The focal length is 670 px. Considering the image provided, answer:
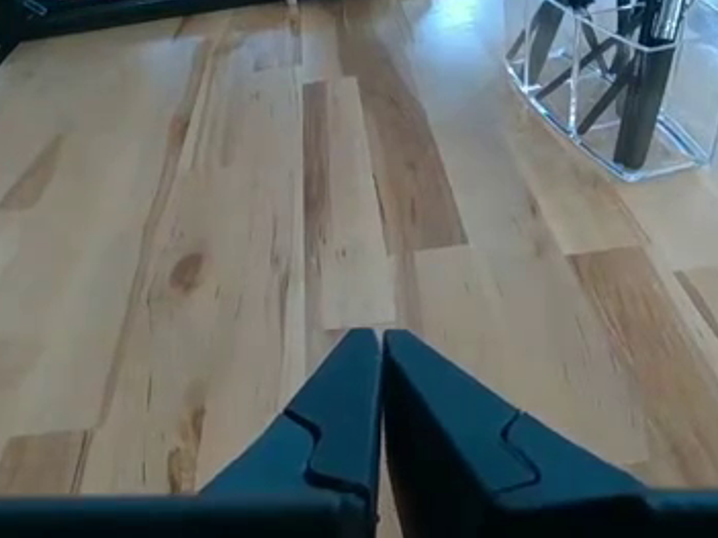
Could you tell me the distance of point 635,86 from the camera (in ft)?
1.183

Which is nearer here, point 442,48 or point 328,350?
point 328,350

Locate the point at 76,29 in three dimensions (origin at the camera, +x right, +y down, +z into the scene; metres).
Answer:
(-0.303, -0.256, 0.686)

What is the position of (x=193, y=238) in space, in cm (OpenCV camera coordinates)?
(-9.5, -1.8, 37.7)

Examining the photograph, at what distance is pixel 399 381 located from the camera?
0.292 feet

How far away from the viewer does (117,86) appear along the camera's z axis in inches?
21.94

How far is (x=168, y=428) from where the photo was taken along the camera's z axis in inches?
10.85

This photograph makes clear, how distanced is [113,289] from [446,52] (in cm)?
33.2

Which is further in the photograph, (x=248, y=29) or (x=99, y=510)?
(x=248, y=29)

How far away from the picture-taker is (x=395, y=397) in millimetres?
90

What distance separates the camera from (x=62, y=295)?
1.147 feet

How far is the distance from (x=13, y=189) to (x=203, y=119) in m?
0.142

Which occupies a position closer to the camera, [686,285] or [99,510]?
[99,510]

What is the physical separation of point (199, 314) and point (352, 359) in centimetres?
24.8

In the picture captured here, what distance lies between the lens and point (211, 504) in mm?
36

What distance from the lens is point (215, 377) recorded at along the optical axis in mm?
295

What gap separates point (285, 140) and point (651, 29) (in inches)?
9.14
